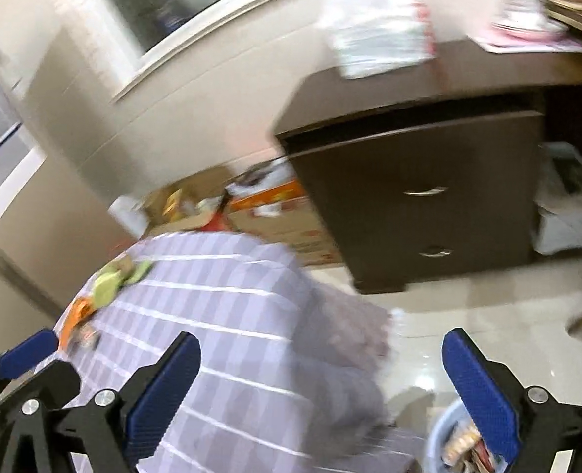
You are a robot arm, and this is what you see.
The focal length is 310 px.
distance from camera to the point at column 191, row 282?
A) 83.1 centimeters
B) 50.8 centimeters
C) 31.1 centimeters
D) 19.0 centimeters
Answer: C) 31.1 centimeters
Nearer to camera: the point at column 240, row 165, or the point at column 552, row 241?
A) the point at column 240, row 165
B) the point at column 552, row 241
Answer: B) the point at column 552, row 241
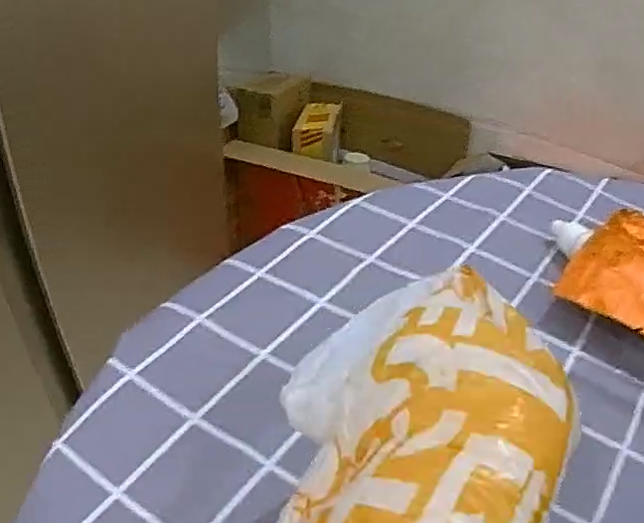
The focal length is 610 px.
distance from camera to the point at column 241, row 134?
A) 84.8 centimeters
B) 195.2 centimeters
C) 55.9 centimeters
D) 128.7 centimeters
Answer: D) 128.7 centimeters
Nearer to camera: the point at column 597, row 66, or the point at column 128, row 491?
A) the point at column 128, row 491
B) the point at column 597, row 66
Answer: A) the point at column 128, row 491
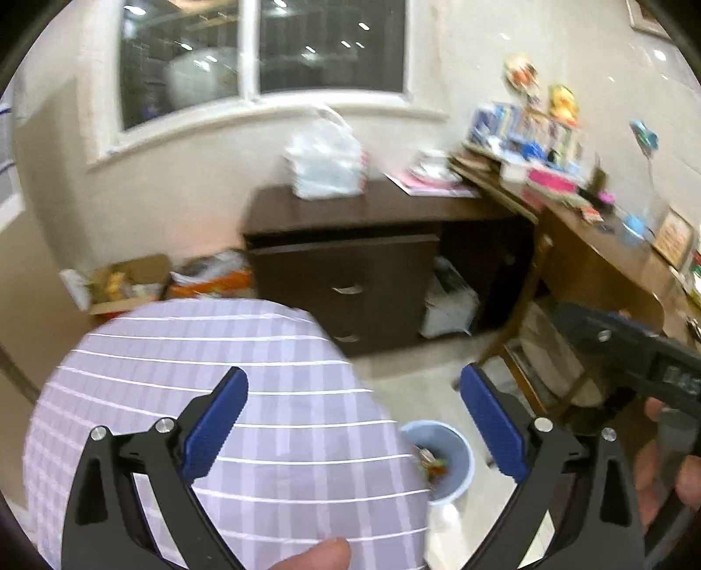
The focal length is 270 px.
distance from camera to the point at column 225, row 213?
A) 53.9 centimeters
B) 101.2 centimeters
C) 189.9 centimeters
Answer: B) 101.2 centimeters
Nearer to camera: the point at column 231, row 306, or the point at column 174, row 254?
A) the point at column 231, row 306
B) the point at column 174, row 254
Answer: A) the point at column 231, row 306
